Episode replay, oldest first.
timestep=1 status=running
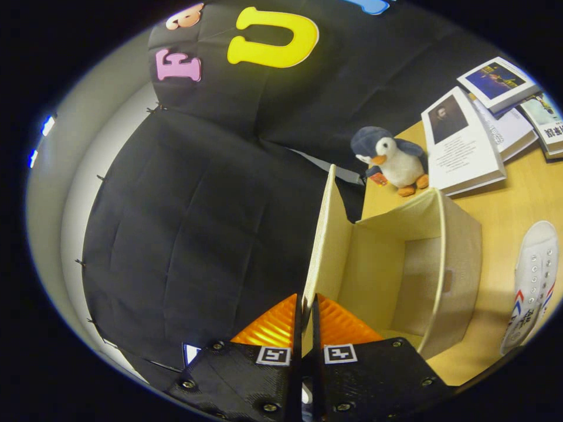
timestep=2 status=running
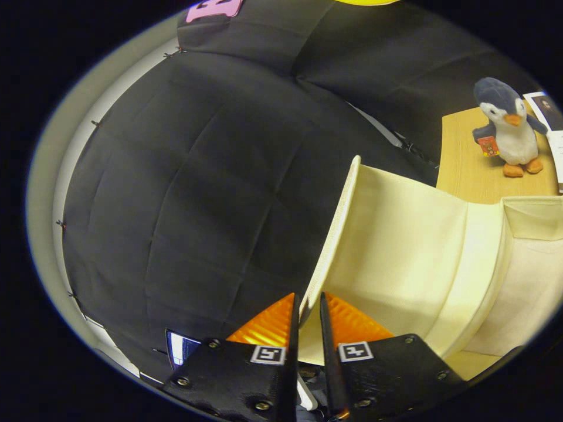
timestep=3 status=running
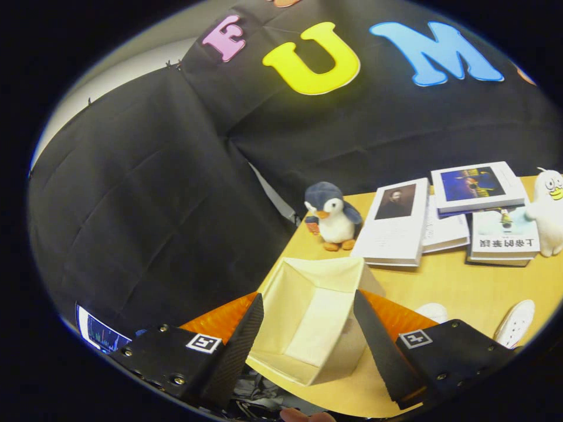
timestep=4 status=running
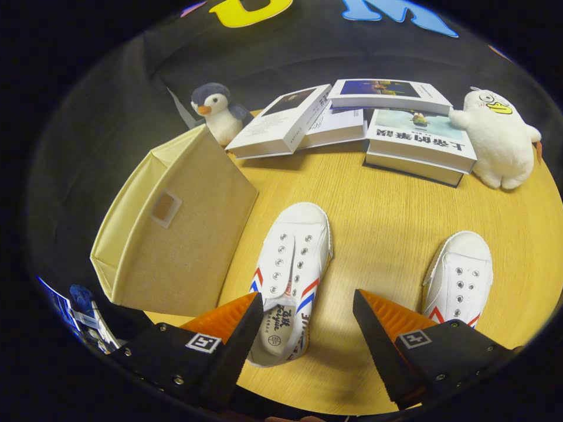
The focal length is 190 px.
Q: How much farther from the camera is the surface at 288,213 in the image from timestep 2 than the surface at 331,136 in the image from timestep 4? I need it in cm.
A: 34.9
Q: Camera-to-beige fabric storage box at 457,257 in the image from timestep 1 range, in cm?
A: 14.2
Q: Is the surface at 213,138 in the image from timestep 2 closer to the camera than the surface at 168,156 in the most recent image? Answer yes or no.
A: no
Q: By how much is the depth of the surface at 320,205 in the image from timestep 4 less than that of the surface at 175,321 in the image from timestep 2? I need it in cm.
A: 25.8
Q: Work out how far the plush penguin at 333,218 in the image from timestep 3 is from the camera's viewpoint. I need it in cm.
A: 49.0
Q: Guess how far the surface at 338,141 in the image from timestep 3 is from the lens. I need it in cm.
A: 63.2
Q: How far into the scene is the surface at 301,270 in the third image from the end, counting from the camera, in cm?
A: 66.2
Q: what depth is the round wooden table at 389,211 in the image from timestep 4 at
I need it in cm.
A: 23.1
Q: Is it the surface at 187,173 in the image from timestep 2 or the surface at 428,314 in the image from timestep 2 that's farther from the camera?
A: surface at 187,173 in the image from timestep 2
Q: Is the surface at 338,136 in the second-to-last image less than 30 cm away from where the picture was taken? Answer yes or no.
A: no
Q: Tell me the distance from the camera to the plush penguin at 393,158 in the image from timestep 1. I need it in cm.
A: 35.9
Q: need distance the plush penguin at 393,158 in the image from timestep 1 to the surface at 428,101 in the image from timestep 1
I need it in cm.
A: 32.3
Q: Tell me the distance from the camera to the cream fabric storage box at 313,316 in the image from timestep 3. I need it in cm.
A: 40.0
